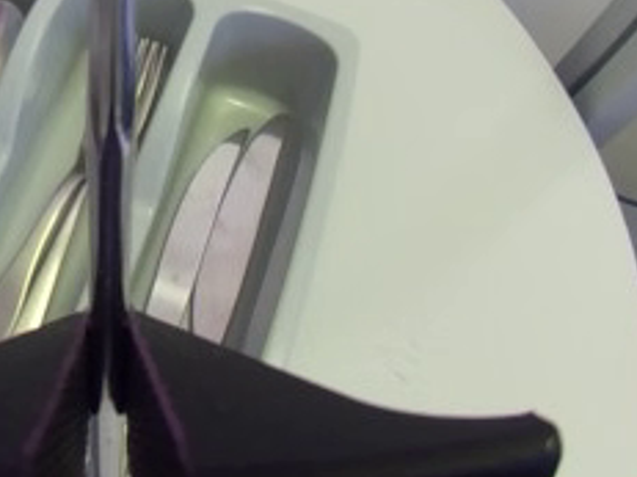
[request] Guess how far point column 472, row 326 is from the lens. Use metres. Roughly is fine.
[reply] ~0.30m
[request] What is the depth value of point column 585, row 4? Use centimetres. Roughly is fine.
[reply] ~61cm
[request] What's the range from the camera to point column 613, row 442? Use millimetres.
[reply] ~308mm
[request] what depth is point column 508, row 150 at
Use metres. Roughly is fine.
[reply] ~0.35m
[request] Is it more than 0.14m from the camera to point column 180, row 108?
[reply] yep
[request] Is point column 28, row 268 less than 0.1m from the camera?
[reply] nope
